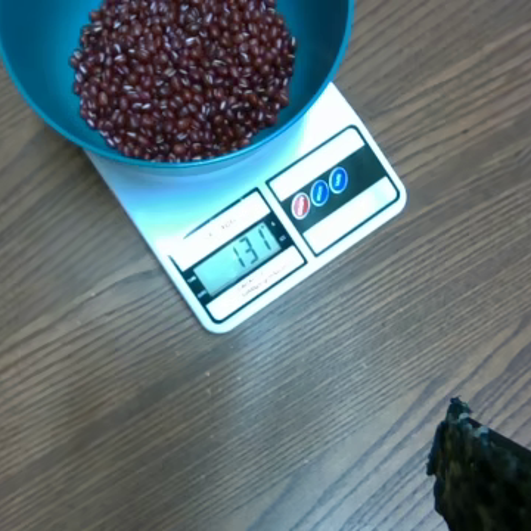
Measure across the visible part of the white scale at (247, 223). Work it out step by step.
True size ≈ 15.1 cm
Edge pixels: (151, 247), (353, 111)
Apparent size = √((353 − 151)² + (247 − 111)²) = 244 px
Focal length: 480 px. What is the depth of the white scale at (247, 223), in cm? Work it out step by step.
Distance = focal length × true size / apparent size = 480 × 15.1 / 244 = 29.7 cm
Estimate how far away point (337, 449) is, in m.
0.293
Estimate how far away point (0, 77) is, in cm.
32.1
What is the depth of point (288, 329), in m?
0.301
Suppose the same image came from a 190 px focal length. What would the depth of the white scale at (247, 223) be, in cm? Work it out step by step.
Distance = focal length × true size / apparent size = 190 × 15.1 / 244 = 11.8 cm
